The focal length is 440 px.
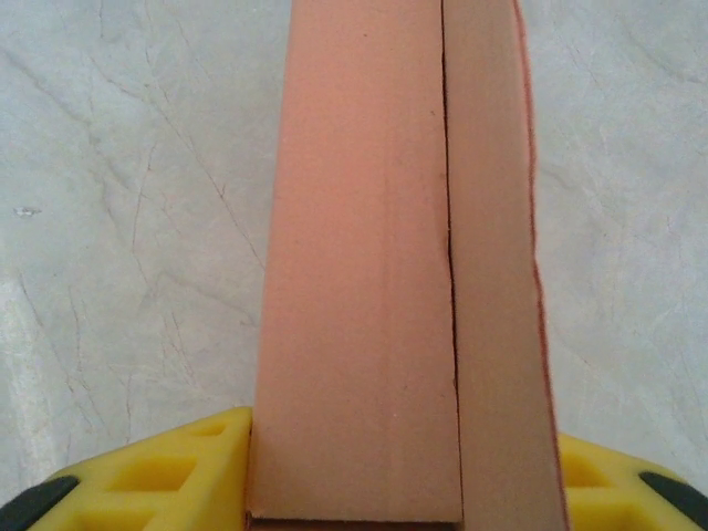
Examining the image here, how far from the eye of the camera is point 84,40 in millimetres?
235

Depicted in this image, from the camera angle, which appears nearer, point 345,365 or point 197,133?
point 345,365

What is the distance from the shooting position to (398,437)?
78 mm

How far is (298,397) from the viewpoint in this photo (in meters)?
0.081

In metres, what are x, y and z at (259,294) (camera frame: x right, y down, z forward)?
(-0.044, 0.014, 0.214)

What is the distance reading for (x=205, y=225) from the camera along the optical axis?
219mm

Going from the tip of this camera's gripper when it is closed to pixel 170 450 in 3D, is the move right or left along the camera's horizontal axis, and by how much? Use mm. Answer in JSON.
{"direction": "left", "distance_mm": 31}

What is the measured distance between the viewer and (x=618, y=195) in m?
0.264

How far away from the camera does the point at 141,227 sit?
214mm

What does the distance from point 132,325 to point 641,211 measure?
293mm

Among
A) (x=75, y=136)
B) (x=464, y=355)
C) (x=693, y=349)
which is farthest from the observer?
(x=693, y=349)

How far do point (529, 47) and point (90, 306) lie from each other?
0.990ft

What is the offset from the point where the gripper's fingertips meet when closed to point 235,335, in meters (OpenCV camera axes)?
(-0.056, -0.002, 0.115)

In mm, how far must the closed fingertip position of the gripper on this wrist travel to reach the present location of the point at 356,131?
66

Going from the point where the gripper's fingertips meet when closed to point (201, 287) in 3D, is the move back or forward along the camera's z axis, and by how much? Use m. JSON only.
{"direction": "forward", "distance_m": 0.118}

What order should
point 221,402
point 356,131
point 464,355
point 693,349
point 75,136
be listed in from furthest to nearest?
point 693,349 > point 75,136 > point 221,402 > point 356,131 > point 464,355

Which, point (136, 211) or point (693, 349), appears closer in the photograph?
point (136, 211)

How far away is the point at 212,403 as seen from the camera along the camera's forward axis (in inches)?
7.81

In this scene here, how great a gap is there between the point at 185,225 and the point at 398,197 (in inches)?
6.14

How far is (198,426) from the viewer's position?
8.2 cm

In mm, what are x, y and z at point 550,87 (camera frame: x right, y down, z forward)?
(130, -115, 278)

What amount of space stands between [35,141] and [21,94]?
0.028 metres

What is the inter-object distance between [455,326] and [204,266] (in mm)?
160

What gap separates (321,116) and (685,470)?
0.263m

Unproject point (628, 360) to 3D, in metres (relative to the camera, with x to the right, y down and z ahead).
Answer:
(0.154, 0.051, 0.237)

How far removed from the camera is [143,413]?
0.193 metres

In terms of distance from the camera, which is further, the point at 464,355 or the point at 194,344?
the point at 194,344
